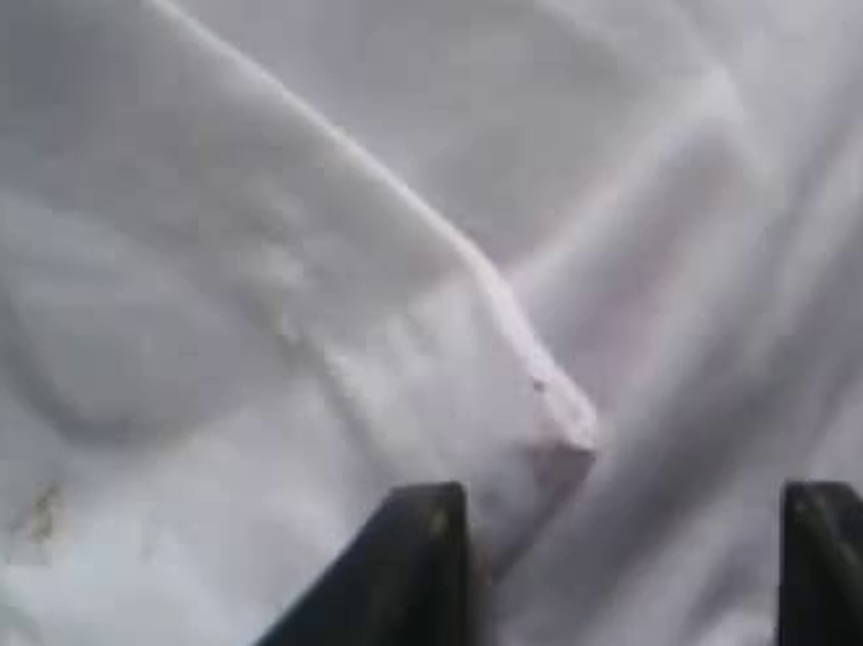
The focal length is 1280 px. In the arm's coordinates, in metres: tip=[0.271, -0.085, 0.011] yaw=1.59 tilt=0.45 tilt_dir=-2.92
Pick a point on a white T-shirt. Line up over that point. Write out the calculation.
White T-shirt: at (336, 82)
Where the gripper would land: (637, 561)
Error right in the picture: about -0.032 m
Error up in the picture: about 0.048 m
Picture right, in the arm's axes = (cos(yaw), sin(yaw)) = (cos(1.59), sin(1.59)) = (-0.019, 1.000)
Picture up, in the arm's axes = (-sin(yaw), cos(yaw)) = (-1.000, -0.019)
Move = error right * picture right + error up * picture up = -0.032 * (-0.019, 1.000) + 0.048 * (-1.000, -0.019) = (-0.047, -0.033) m
Target = tip + move = (0.271, -0.085) + (-0.047, -0.033) = (0.224, -0.118) m
Distance to move = sqrt((-0.047)^2 + (-0.033)^2) = 0.057 m
Lined up before moving (within 0.02 m)? 0.057 >= 0.02, so no
